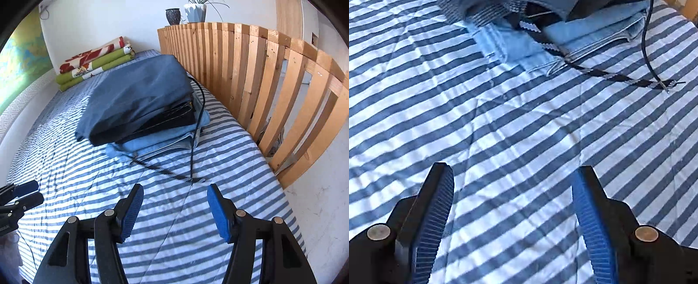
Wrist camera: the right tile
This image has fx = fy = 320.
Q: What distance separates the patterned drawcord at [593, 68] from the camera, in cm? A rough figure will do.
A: 30 cm.
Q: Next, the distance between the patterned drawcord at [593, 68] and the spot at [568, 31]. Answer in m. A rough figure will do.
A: 0.04 m.
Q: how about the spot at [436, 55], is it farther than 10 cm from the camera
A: Yes.
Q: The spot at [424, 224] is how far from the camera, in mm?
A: 77 mm.
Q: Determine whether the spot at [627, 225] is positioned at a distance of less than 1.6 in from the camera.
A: No.
